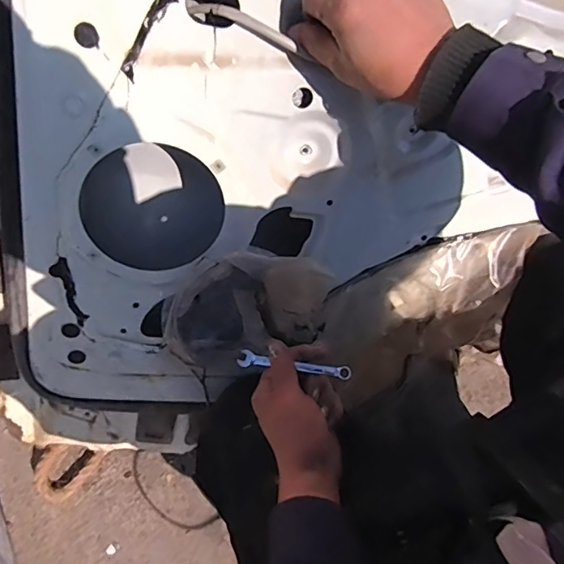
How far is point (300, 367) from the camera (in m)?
0.537
